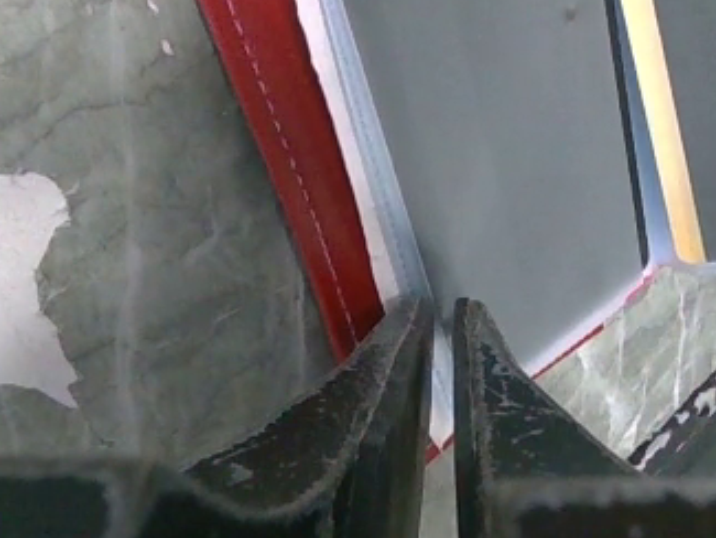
**In the actual world, the spot at <369, 175> is how far from the spot at <258, 199> (m)? Just the number.**
0.017

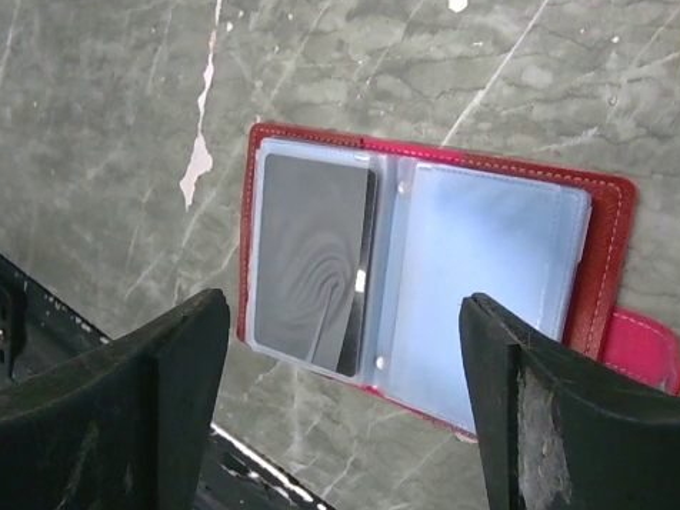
**In the actual world, the spot at <177, 12> is how far from the spot at <155, 29> (m)? Just the number.**
0.019

